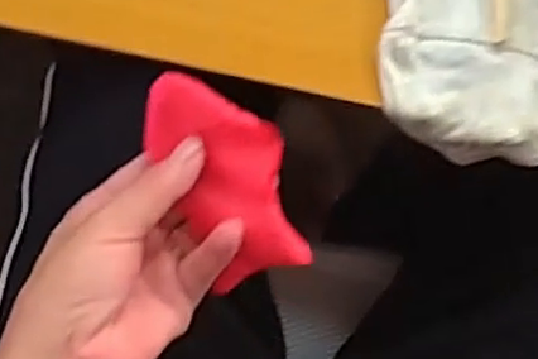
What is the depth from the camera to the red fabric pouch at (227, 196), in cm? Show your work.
Edges: (167, 72), (267, 270)
Physical size parallel to the image plane ≈ 10.3 cm
Size in pixels = √((267 − 167)² + (270 − 72)²) = 222 px
Focal length ≈ 820 px
Distance = focal length × physical size / size in pixels = 820 × 10.3 / 222 = 38.0 cm
